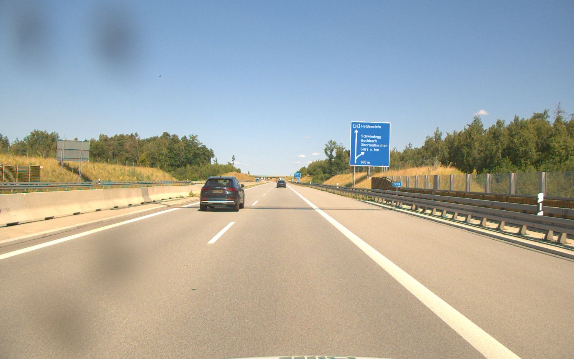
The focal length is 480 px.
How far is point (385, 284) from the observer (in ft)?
23.6

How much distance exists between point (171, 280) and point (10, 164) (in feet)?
156

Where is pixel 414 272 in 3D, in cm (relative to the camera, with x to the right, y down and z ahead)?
(206, 153, 812)

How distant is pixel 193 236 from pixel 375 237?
4923 millimetres

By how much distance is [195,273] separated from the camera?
7.83 metres

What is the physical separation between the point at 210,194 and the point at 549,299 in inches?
604

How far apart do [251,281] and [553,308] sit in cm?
406

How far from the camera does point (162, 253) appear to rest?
388 inches

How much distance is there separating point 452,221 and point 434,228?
2.07 m

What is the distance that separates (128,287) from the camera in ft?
22.1

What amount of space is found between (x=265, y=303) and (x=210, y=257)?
12.5 feet

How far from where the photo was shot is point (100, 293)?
6.39 metres

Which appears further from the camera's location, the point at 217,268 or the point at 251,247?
the point at 251,247

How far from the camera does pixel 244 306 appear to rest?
590 cm

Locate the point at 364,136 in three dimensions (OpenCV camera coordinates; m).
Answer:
(9.75, -5.07, 64.47)

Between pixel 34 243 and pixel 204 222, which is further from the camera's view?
pixel 204 222

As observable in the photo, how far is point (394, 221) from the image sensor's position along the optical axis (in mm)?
17890

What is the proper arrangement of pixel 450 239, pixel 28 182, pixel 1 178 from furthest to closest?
1. pixel 28 182
2. pixel 1 178
3. pixel 450 239

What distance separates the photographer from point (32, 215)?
45.6 feet

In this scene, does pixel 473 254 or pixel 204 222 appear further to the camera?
pixel 204 222

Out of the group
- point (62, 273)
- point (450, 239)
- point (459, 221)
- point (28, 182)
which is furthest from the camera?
point (28, 182)

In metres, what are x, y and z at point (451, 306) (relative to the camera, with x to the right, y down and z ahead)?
(1.97, 1.53, 5.94)

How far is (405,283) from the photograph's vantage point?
727 centimetres
